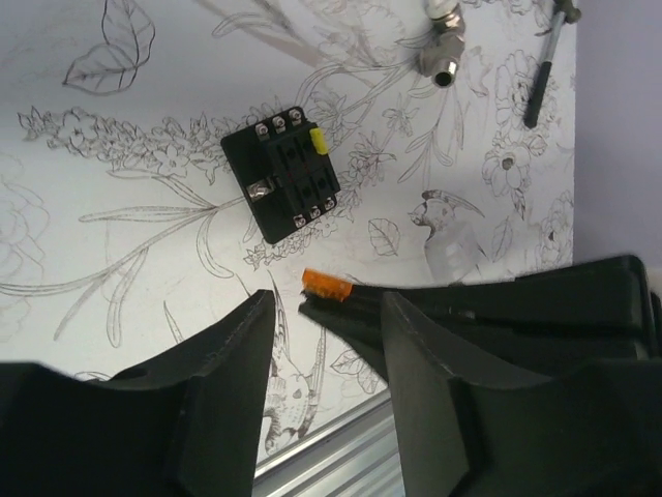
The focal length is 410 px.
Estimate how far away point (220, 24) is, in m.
0.270
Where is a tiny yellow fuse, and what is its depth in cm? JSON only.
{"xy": [316, 134], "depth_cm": 29.2}
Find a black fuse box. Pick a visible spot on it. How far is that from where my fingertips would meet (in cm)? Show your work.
Where the fingertips would meet: at (314, 298), depth ≈ 15.0 cm
Black fuse box: at (279, 161), depth ≈ 28.6 cm
Ahead = object depth - fingertip depth = 28.6 - 15.0 = 13.6 cm
Right of the fingertips ≈ -3.0 cm
Down from the fingertips ≈ -8.1 cm
Distance = sqrt(ahead^2 + right^2 + down^2) = sqrt(13.6^2 + (-3.0)^2 + (-8.1)^2) = 16.1 cm
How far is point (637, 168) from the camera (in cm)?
54.5
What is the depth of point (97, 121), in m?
0.237
